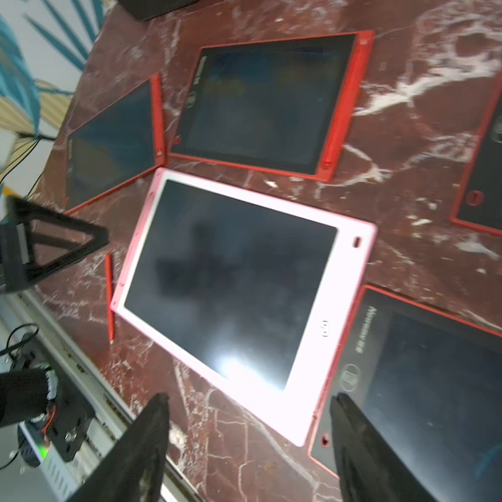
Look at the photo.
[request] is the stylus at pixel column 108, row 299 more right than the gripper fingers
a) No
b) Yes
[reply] a
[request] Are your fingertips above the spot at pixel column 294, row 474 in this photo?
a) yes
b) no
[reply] a
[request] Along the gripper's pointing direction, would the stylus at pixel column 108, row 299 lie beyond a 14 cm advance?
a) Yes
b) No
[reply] a
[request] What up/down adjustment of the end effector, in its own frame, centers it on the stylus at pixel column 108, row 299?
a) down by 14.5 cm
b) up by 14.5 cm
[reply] a
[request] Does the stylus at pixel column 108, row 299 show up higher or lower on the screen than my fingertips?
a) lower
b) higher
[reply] b
